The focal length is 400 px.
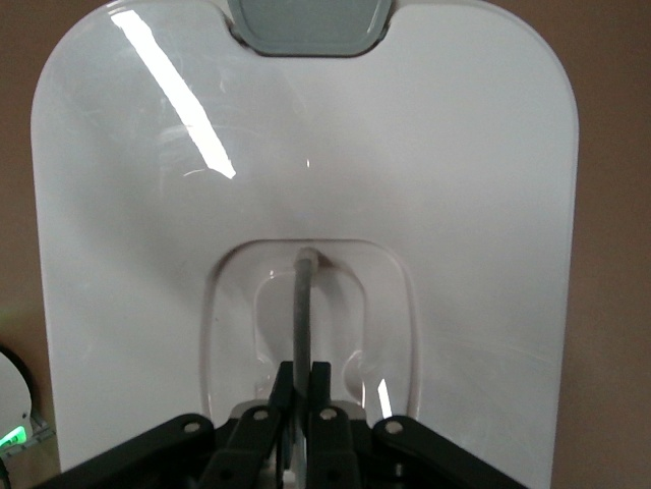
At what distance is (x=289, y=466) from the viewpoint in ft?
0.431

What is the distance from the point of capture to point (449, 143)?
6.32 inches

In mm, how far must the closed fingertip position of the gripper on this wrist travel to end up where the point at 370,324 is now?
42

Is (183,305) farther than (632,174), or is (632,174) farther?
(632,174)

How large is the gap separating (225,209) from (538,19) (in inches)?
11.59

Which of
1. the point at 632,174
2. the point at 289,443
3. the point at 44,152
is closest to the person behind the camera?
the point at 289,443

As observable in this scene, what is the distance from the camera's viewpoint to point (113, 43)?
5.99 inches

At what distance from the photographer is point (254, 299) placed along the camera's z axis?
0.171 metres

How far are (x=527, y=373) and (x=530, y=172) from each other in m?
0.088

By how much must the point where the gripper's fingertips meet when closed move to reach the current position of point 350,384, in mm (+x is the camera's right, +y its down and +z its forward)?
(20, -1, 13)

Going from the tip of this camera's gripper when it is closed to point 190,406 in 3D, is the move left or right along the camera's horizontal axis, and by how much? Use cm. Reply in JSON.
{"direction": "left", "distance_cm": 5.1}

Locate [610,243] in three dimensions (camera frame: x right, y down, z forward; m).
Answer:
(0.245, -0.004, 0.339)

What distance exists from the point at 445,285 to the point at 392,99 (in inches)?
3.17

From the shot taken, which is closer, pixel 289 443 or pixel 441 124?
pixel 289 443

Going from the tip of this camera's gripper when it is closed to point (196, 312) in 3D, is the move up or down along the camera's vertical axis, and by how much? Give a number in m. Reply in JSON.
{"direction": "up", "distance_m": 0.035}

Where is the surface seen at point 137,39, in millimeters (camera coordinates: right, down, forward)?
(-74, -82, 152)

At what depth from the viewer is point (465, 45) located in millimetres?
155

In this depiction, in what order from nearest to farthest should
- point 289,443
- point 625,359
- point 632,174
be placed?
point 289,443 → point 632,174 → point 625,359

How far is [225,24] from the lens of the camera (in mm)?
151

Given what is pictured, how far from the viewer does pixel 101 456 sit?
0.322ft

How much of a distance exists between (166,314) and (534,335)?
0.161 meters

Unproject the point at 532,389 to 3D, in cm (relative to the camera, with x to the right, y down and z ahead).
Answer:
(9.2, 6.3, 17.6)

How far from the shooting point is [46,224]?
16.2cm

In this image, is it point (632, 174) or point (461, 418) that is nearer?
point (461, 418)

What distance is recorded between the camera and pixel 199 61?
0.503 ft

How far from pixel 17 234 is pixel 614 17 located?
62.8 cm

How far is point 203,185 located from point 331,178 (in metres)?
0.052
